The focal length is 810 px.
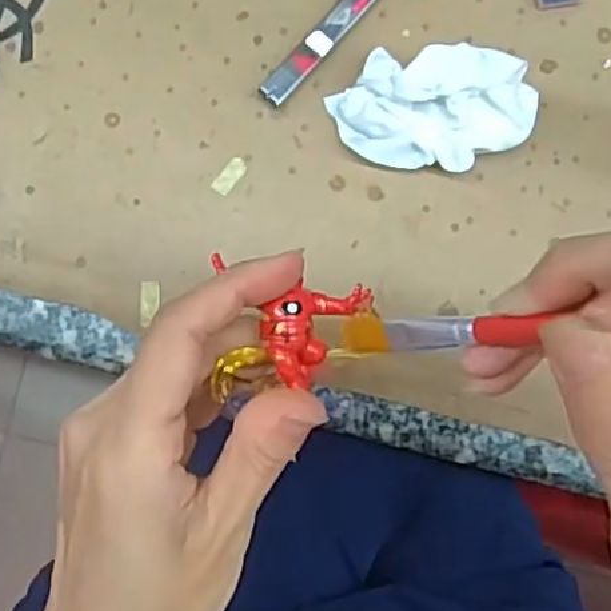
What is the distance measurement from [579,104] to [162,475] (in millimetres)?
256

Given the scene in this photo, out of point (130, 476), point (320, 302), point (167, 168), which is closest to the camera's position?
point (130, 476)

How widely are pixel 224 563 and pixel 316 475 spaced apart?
215mm

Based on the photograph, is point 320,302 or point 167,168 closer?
point 320,302

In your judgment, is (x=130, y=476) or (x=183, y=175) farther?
(x=183, y=175)

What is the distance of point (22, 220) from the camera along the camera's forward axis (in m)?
0.338

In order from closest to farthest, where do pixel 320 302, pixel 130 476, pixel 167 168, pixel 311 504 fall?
pixel 130 476
pixel 320 302
pixel 167 168
pixel 311 504

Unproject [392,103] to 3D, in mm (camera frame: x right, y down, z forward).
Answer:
(36, -84, 335)

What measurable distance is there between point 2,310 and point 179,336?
5.89 inches

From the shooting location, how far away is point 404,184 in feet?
1.157

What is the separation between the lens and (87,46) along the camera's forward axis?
345 millimetres

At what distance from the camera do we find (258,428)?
229 millimetres

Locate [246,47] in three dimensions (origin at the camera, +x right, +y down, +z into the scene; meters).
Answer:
(-0.026, -0.114, 0.352)

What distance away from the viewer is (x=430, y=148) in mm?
338

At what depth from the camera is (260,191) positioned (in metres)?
0.348

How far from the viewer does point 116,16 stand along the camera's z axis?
1.140 feet

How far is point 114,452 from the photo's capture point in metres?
0.216

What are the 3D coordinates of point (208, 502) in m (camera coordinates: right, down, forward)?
(-0.029, 0.057, 0.238)

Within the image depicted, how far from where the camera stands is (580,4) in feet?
1.206

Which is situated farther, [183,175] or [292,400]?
[183,175]

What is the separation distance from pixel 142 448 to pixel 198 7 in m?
0.216

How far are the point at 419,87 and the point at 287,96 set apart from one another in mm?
59

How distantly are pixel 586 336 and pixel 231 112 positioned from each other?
0.214 metres
